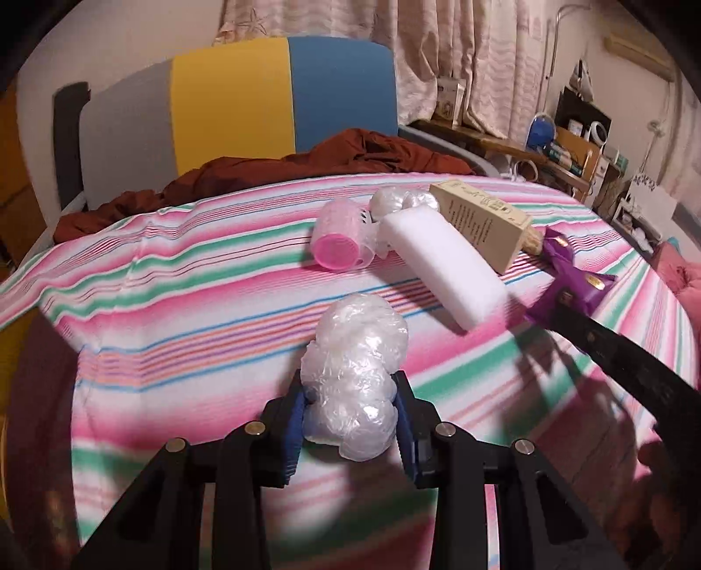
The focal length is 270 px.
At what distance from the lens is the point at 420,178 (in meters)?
0.37

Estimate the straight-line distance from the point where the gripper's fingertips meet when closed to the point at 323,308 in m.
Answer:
0.06

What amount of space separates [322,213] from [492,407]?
183mm

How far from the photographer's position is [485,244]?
215mm

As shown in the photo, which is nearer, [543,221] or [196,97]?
[543,221]

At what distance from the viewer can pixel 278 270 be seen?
0.20m

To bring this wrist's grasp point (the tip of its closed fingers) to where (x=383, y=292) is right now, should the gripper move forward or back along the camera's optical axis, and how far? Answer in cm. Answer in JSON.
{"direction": "forward", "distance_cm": 5.6}

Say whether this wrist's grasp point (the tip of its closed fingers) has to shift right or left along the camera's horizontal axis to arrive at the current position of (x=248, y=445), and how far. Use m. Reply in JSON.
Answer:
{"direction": "left", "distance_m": 0.028}

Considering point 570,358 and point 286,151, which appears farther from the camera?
point 286,151

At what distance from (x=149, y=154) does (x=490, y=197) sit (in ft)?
2.92

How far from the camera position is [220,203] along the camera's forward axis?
0.28 metres

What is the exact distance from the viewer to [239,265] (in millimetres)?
198

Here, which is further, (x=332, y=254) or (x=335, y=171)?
(x=335, y=171)

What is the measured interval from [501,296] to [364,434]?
0.470 feet

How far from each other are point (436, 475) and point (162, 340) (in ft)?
0.56

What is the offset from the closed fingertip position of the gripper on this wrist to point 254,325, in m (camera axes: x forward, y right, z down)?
(0.028, -0.057, -0.023)

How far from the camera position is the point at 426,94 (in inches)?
34.47

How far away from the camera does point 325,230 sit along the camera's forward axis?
0.605ft

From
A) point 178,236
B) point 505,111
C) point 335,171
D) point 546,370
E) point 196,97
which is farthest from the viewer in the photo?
point 505,111

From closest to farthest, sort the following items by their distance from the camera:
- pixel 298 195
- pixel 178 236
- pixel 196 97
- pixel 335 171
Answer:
pixel 178 236, pixel 298 195, pixel 335 171, pixel 196 97

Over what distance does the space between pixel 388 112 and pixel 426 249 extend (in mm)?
888

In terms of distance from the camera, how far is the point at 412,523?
8.4 centimetres

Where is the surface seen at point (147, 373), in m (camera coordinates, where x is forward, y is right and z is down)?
(0.127, -0.122, 0.041)

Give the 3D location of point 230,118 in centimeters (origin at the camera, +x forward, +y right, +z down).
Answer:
(59.9, -34.9, -55.5)

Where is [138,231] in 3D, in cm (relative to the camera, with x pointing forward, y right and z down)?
(23.5, -24.5, -8.7)

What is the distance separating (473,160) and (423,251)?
60.2cm

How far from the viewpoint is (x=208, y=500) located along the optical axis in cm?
8.4
